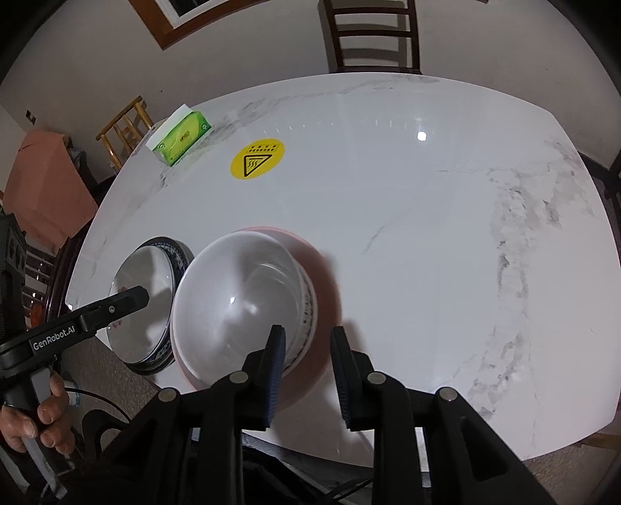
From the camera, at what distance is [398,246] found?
0.24m

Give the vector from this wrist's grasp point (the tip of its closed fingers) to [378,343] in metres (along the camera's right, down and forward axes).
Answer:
(0.068, 0.036, 0.086)

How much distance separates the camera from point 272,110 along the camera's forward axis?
16.45 inches

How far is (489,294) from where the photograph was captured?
0.649ft

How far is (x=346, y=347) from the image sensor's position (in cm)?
10.0

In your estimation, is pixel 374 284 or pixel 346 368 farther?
pixel 374 284

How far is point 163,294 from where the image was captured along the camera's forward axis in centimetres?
29.7

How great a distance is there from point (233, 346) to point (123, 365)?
1.38 metres

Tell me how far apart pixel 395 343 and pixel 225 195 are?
1.026ft

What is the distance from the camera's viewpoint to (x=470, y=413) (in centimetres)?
5.3

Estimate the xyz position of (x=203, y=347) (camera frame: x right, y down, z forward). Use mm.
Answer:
(-84, 64, 174)

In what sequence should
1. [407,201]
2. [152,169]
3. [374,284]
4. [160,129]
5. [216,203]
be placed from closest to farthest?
[374,284]
[407,201]
[216,203]
[160,129]
[152,169]

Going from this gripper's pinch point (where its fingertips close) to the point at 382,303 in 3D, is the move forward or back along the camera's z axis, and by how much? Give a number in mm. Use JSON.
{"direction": "forward", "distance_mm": 99}

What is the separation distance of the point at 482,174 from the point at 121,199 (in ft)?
2.55

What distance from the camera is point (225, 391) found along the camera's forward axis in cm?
6.9

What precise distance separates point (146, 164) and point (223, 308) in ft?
1.93

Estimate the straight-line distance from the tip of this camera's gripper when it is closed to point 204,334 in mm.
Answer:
103

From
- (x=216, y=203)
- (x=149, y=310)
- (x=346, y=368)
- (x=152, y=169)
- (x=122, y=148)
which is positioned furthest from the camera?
(x=122, y=148)

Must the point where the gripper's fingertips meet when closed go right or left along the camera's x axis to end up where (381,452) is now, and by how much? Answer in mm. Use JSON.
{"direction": "right", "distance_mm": 18}

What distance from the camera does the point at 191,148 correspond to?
0.45 metres

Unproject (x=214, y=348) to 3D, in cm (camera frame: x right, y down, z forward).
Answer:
(-7.5, 6.5, 17.7)

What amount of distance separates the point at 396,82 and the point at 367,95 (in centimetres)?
9.7

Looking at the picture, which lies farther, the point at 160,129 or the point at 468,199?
the point at 160,129

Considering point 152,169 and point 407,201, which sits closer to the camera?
point 407,201

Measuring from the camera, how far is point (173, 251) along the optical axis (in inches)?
11.47

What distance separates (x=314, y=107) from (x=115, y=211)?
552 millimetres

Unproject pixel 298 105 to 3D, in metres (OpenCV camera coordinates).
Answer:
(-0.017, -0.328, 0.401)
